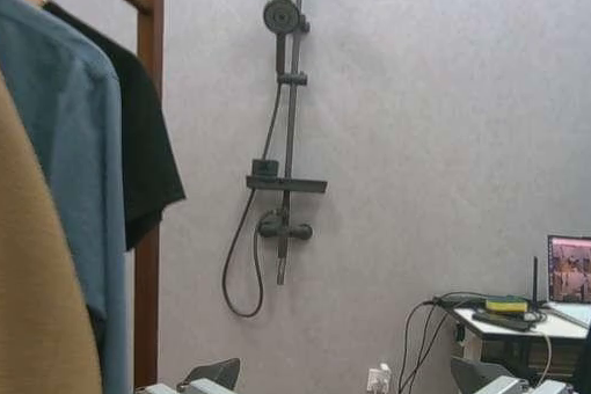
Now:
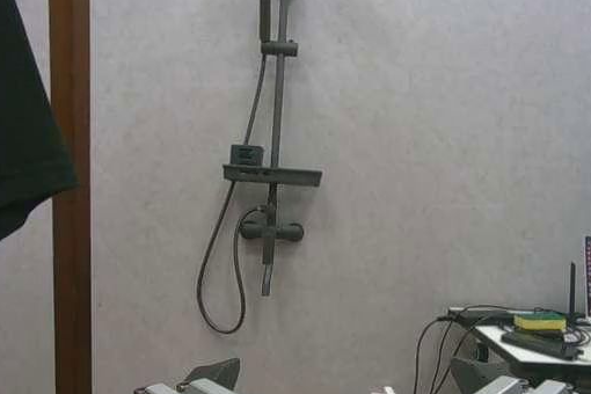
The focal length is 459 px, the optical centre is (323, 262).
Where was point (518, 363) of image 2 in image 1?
[482, 334]
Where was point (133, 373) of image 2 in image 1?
[169, 353]
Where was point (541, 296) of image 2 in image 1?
[513, 285]
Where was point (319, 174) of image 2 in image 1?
[325, 183]
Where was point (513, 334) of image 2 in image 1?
[484, 314]
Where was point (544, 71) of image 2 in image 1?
[515, 95]
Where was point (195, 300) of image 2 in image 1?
[220, 289]
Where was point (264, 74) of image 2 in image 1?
[279, 100]
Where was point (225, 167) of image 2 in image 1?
[247, 177]
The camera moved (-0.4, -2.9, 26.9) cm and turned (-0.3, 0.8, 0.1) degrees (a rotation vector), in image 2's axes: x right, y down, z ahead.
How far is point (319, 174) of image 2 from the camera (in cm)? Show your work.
Match in image 1: (325, 183)
Lens distortion: small
Without the rotation = (325, 183) rotated by (0.3, -0.8, -0.1) degrees = (318, 181)
Shift in y = 181 − 174 = 7 px, too small to triangulate
Depth by eye ≈ 132.1 cm
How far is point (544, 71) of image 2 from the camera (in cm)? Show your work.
Match in image 1: (515, 95)
Lens distortion: small
Without the rotation = (515, 95) rotated by (0.3, -0.8, -0.1) degrees = (508, 93)
Shift in x = 508 − 544 = -36 px
Pixels from centre = 508 − 323 = 185 px
Depth = (focal length × move right − pixels from centre × move ahead) ÷ shift = (459 × (-0.4) − 185 × 26.9) ÷ (-36) = (-183.6 − 4976.5) ÷ (-36) = -5160.1 ÷ (-36) = 143.3 cm
